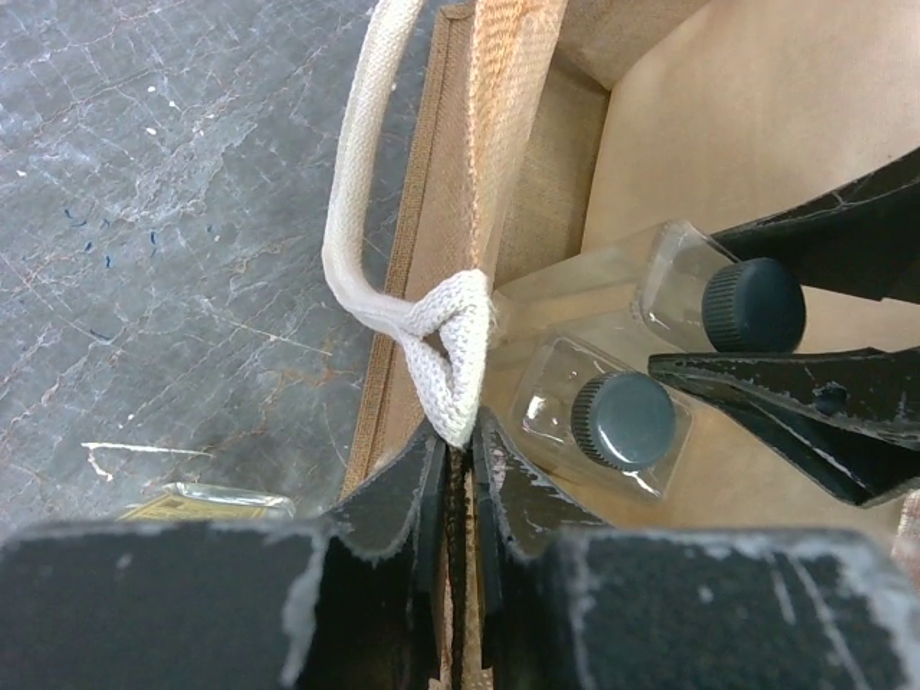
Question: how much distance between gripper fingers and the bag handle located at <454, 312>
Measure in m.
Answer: 0.043 m

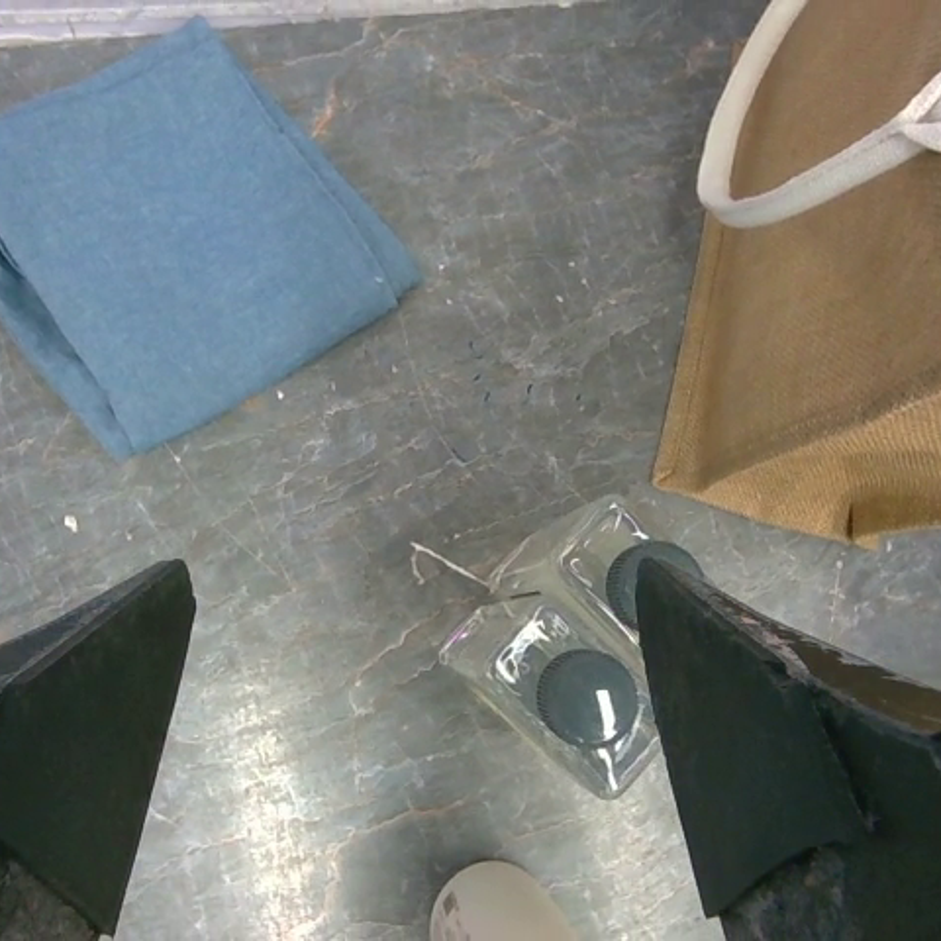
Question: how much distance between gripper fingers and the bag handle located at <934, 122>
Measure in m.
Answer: 0.257 m

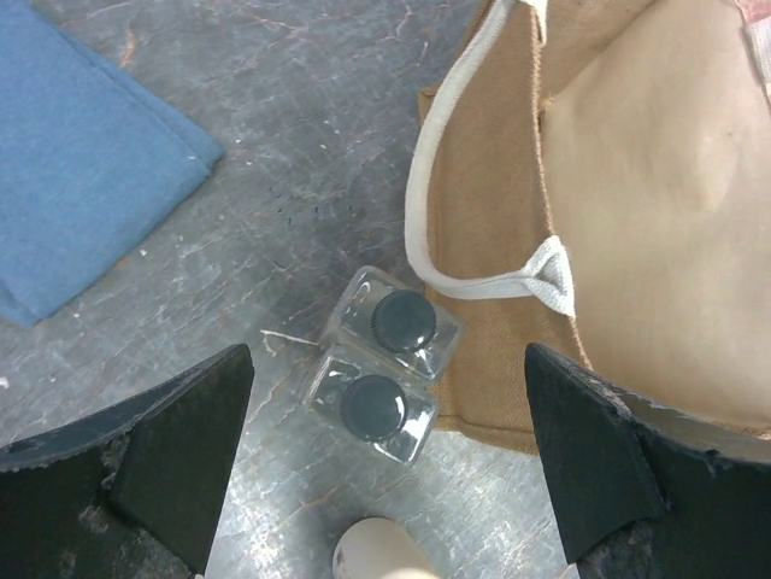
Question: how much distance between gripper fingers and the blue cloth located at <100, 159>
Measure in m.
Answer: 0.359 m

